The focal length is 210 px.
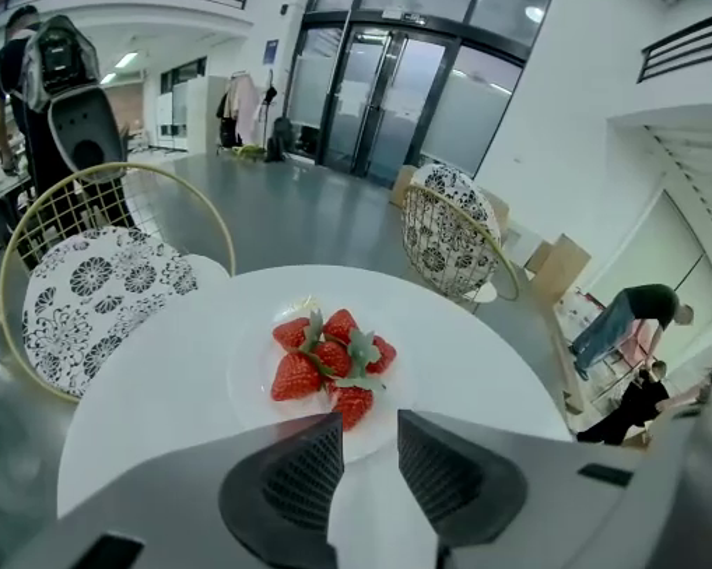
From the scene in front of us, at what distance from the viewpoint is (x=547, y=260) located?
7.233 ft

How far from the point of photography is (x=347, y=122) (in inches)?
117.25

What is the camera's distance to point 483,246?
48.1cm

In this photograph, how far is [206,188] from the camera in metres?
2.18

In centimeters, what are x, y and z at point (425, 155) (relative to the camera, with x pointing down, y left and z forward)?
(-190.3, -98.8, 280.4)

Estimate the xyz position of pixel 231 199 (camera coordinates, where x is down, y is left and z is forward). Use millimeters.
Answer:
(-941, 1335, 2075)

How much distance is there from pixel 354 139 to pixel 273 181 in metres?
1.49

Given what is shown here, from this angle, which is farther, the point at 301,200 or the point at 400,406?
the point at 301,200

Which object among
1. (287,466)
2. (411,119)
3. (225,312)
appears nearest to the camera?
(287,466)

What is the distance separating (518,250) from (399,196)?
5.857ft

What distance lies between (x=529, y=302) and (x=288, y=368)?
2.64 meters

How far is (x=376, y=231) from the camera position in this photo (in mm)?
2147

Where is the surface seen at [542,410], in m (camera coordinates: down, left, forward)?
(0.147, -0.225, 0.174)

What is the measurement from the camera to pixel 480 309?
1.55 m

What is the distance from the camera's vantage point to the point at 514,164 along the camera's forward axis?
2.09 metres

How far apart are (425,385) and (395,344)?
49mm

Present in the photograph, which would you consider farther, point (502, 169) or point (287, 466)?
point (502, 169)

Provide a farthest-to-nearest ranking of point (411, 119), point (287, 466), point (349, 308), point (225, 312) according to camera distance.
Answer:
point (411, 119), point (349, 308), point (225, 312), point (287, 466)

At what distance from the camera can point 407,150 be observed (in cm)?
288.9

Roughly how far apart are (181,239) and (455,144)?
3366mm

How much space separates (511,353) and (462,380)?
11.4 centimetres

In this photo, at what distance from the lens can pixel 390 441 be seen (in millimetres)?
132

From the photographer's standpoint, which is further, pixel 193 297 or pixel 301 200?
pixel 301 200
